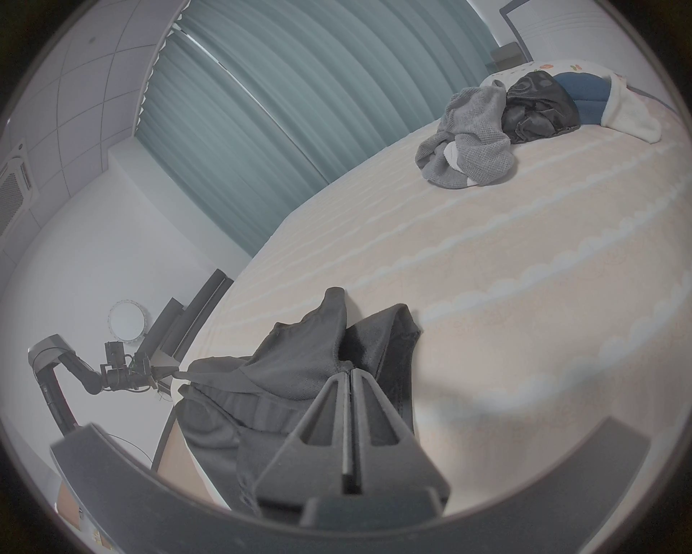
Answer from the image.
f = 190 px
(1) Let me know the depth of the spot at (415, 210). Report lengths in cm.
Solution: Its depth is about 27.3 cm.
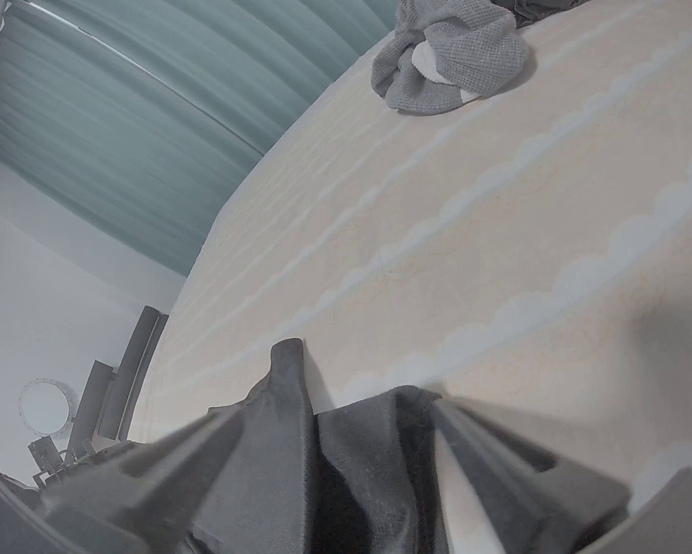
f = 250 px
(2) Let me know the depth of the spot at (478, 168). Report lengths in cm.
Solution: Its depth is about 14.4 cm.
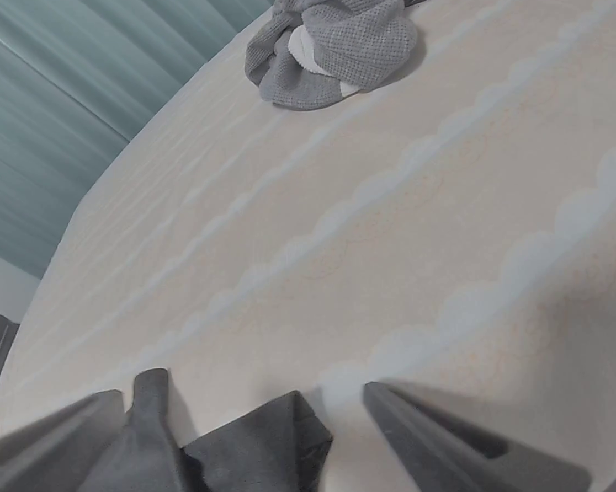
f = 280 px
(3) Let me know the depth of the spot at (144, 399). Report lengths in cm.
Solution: Its depth is about 15.1 cm.
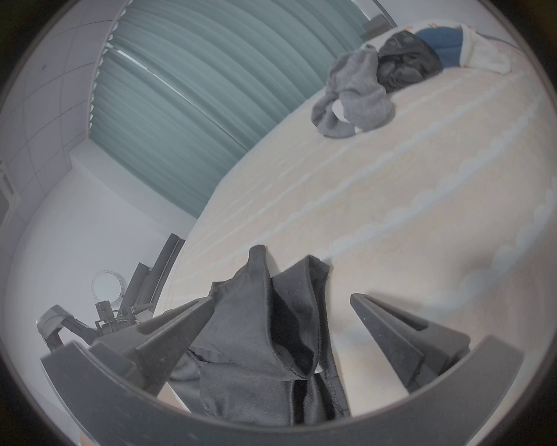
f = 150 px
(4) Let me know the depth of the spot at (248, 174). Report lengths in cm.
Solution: Its depth is about 61.6 cm.
